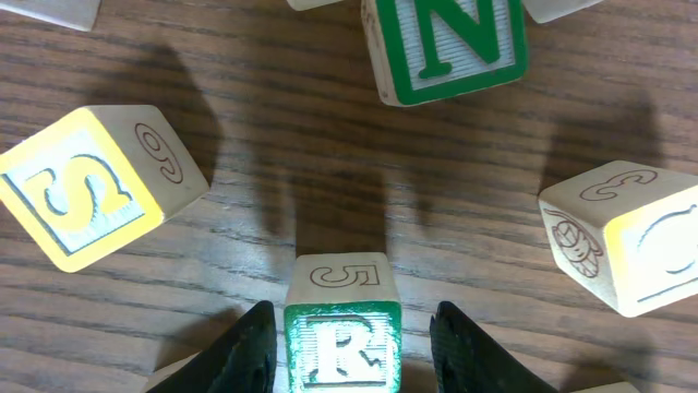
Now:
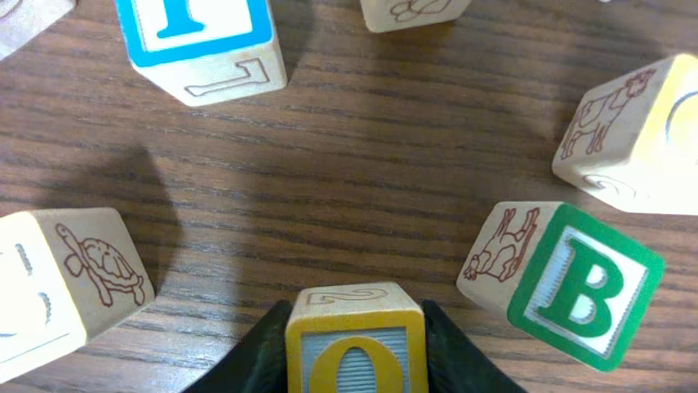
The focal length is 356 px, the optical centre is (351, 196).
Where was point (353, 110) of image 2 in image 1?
out of view
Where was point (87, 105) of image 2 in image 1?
[608, 63]
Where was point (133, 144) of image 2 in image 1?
[639, 102]
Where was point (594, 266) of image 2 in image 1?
out of view
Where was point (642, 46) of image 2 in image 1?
out of view
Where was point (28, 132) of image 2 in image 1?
[554, 90]
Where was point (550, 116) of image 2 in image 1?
out of view
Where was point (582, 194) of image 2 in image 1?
out of view
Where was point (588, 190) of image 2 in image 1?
out of view
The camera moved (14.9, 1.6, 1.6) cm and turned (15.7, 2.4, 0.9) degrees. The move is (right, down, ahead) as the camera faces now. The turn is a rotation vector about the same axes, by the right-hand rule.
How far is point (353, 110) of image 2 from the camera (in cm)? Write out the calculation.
Same point in image 1: out of view, so can't triangulate
Estimated depth ~ 10.8 cm
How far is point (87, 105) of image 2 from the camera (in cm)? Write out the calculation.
Same point in image 1: (608, 63)
Lens distortion: small
With the camera's turn undone = (608, 63) rotated by (-15.7, -2.4, -0.9) degrees = (570, 165)
Parallax in x = 570 - 87 = 483 px
Pixels from centre = 570 - 351 = 219 px
Depth = (focal length * move right - pixels from centre * move ahead) / parallax = (356 * 14.9 - 219 * 1.6) / 483 = (5304.4 - 350.4) / 483 = 4954 / 483 = 10.3 cm
